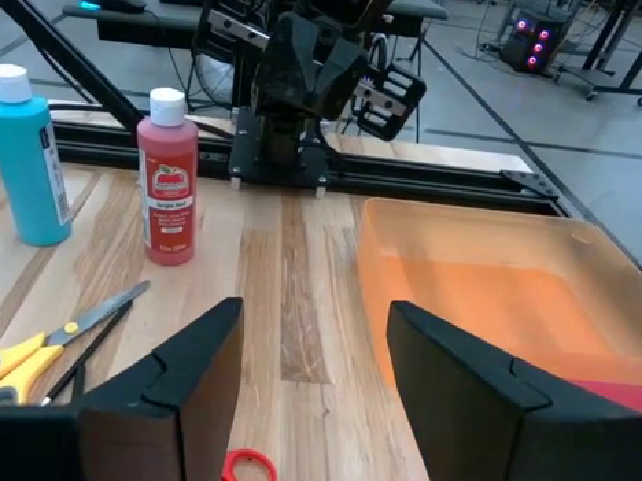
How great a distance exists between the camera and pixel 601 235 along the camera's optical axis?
493 millimetres

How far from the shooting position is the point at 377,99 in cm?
36.7

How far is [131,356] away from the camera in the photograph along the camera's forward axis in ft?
1.098

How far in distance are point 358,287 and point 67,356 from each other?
0.878 feet

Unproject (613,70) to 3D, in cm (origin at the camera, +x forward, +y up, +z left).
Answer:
(521.6, 187.4, -320.3)

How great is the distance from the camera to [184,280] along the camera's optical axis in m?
0.411

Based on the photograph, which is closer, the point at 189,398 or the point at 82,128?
the point at 189,398

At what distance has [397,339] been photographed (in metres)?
0.099

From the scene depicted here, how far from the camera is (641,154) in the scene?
144.42 inches

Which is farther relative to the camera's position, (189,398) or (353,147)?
(353,147)

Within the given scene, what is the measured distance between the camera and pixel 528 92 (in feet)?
14.795

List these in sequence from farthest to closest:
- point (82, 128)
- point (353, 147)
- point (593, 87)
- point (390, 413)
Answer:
point (593, 87) > point (353, 147) > point (82, 128) > point (390, 413)

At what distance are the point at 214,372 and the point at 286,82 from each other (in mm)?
268

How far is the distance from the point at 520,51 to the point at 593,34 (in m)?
1.034

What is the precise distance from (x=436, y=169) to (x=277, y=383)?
16.72 inches

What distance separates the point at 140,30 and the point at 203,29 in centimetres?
67.0

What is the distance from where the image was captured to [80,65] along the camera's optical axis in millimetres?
462

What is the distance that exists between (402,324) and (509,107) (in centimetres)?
443.6

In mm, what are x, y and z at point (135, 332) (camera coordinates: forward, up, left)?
(354, -76, 154)

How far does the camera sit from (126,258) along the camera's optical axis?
418 mm

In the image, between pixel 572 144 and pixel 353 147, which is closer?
pixel 353 147

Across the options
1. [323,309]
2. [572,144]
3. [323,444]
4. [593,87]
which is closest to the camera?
[323,444]

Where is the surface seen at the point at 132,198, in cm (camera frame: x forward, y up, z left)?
(49.6, 4.9, 21.9)
